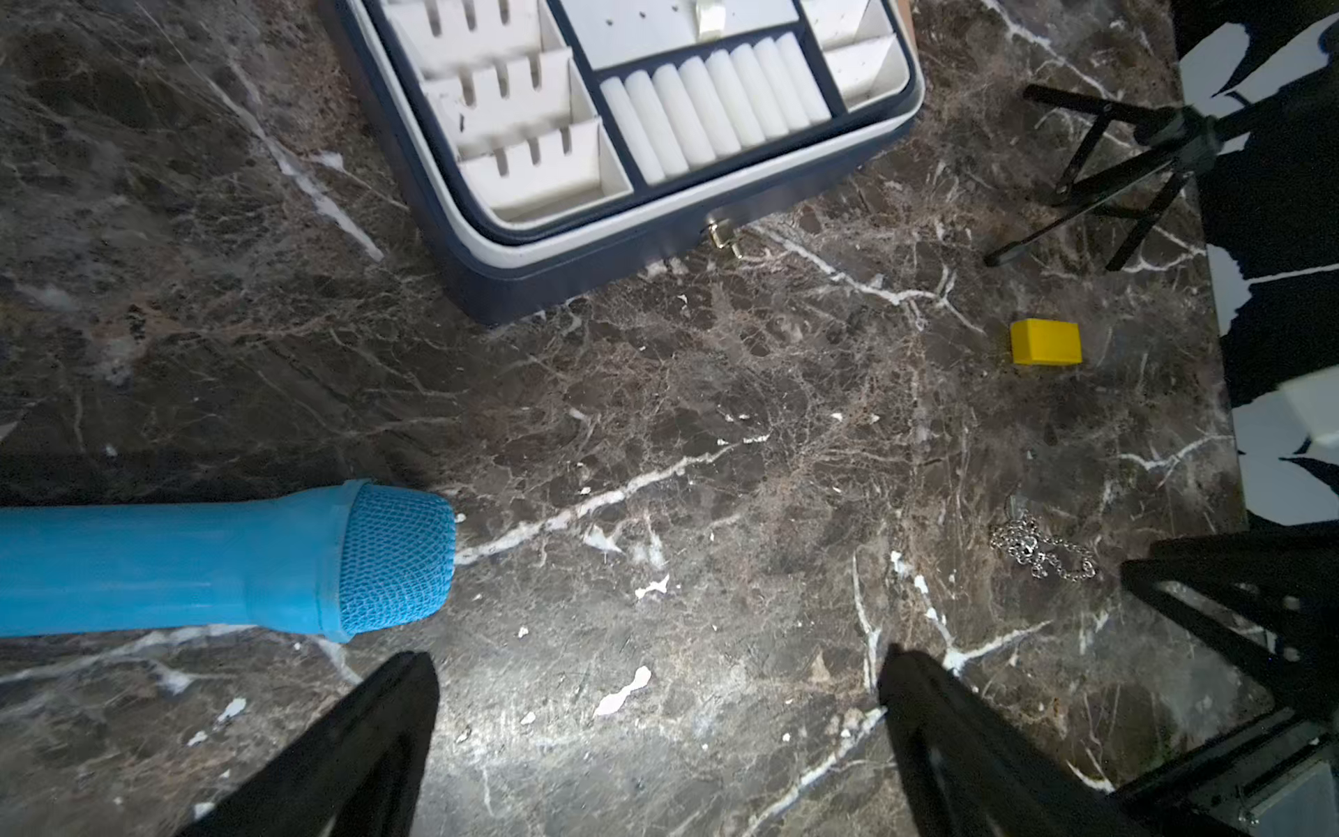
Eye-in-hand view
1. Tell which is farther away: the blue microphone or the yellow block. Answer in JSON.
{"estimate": "yellow block"}
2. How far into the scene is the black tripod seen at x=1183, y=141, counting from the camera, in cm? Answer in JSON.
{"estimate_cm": 29.3}
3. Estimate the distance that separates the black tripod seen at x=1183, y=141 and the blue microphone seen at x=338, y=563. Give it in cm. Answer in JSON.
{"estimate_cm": 49.4}
